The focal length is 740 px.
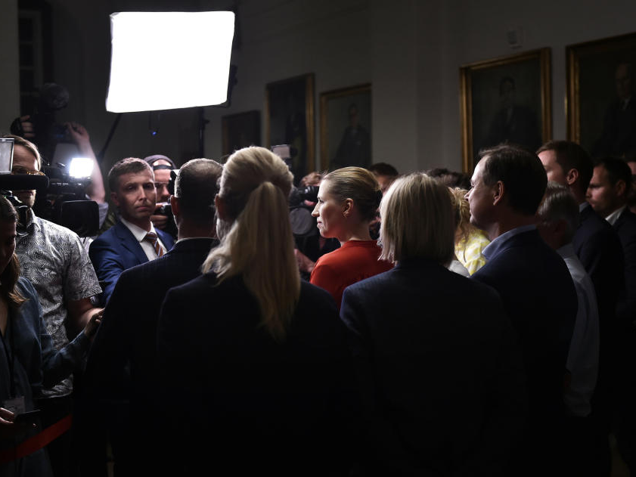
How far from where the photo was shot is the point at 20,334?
2.55 meters

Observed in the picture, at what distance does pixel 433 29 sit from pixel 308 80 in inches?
85.8

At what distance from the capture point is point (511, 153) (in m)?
2.51

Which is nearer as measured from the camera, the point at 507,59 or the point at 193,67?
the point at 193,67

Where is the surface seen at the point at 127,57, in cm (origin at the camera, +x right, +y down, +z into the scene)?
(-97, -92, 376)

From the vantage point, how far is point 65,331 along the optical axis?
9.94ft

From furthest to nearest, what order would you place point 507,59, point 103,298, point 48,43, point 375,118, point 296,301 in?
point 48,43 → point 375,118 → point 507,59 → point 103,298 → point 296,301

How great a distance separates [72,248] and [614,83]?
458cm

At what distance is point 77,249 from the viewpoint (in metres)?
3.06

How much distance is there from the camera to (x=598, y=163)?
4624 millimetres

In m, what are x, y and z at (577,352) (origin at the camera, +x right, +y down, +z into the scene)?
(0.97, 0.43, 2.73)

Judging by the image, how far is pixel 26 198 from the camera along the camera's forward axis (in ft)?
10.3

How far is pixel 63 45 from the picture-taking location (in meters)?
9.90

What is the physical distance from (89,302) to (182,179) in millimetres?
1102

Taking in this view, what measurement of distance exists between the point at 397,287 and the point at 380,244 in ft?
1.35

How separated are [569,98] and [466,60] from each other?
4.55 feet

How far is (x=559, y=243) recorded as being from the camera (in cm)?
304

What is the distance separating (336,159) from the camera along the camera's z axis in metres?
8.80

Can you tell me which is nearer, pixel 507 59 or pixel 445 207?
pixel 445 207

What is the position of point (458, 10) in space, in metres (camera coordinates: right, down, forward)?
(1.41, -2.28, 7.34)

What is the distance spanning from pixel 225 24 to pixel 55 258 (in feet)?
5.13

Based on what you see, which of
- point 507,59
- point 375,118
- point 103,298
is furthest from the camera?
point 375,118
